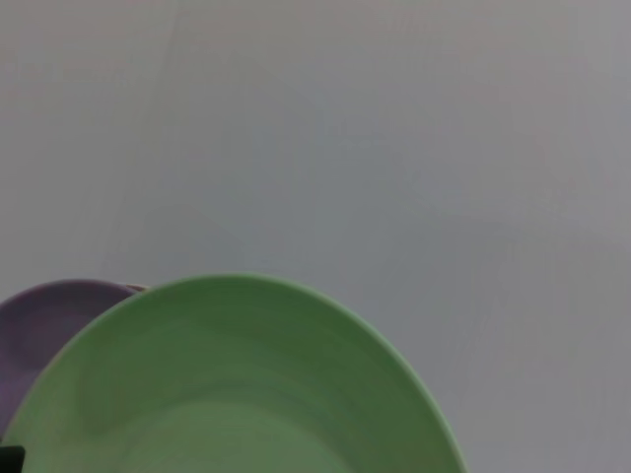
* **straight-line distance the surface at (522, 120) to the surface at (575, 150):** 2 in.
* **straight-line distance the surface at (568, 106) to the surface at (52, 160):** 21 in.
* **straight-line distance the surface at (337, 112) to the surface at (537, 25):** 8 in.
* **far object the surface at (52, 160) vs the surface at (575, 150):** The surface at (52, 160).
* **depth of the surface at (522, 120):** 21 in.
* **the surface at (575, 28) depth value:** 21 in.
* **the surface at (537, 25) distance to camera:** 21 in.
